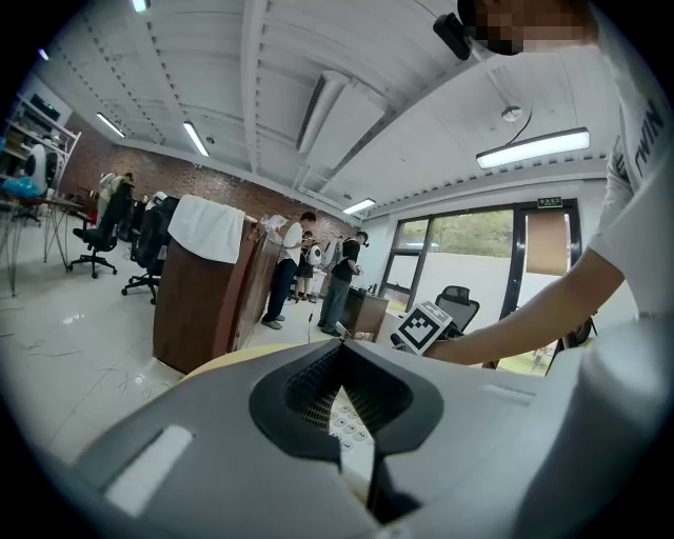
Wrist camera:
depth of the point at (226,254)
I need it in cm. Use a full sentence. The point at (226,254) appears at a camera distance of 57.4 cm.
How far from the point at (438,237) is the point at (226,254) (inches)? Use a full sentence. Going straight from the point at (226,254) to the point at (438,237) covers 129.7 in.
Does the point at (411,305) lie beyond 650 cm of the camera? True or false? False.
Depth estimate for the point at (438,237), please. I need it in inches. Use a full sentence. The z-distance from the camera to the point at (438,237) is 108.3 in.
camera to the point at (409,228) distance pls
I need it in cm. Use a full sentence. In this image, the depth of the point at (409,228) is roughly 345.8 cm.
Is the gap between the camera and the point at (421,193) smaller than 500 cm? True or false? True.
